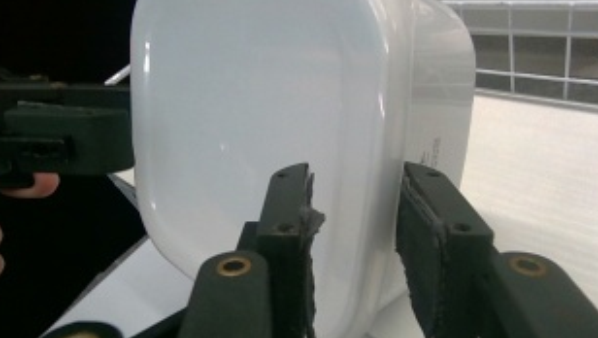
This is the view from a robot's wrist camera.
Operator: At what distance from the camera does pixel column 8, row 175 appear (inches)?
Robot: 6.5 inches
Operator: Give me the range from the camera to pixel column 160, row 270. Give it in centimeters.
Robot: 52.1 centimeters
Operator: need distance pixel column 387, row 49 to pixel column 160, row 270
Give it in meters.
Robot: 0.490 meters
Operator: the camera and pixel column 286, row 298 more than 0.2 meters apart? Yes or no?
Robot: no
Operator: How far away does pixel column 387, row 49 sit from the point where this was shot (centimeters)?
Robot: 9.5 centimeters
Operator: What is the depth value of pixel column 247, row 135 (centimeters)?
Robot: 15.0 centimeters
